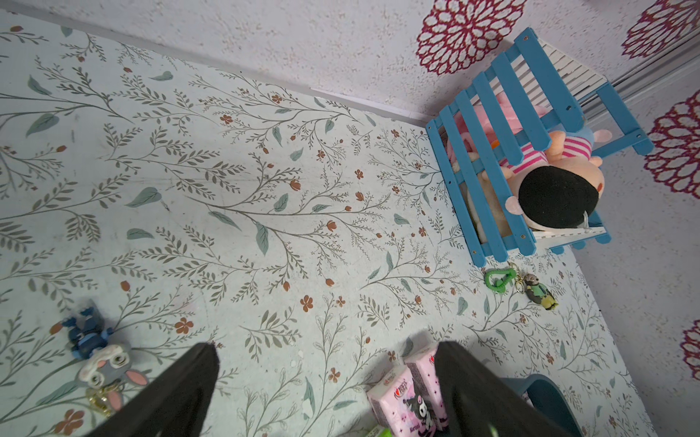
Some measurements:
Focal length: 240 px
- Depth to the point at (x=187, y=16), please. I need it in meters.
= 0.352
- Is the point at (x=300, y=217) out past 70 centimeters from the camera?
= no
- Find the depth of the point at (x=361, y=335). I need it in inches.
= 12.3
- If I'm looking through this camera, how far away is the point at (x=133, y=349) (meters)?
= 0.221
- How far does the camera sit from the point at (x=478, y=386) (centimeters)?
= 7.0
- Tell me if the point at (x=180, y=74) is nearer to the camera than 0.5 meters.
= yes
